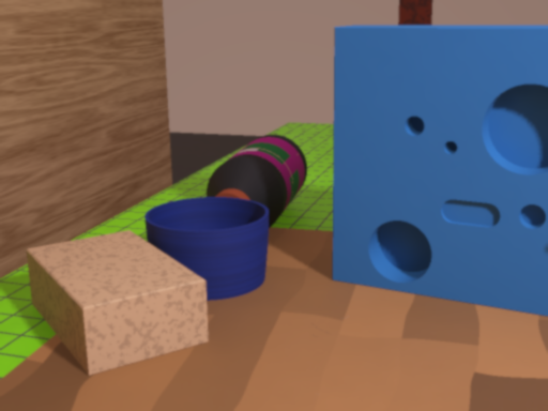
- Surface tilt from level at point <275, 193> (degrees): 79
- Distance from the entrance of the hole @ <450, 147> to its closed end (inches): 0.4
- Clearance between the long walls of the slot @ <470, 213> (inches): 0.6
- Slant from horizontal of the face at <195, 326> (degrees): 90
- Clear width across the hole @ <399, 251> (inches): 1.6
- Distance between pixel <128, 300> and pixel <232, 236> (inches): 3.7
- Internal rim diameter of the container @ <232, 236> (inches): 3.0
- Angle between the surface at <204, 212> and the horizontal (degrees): 88
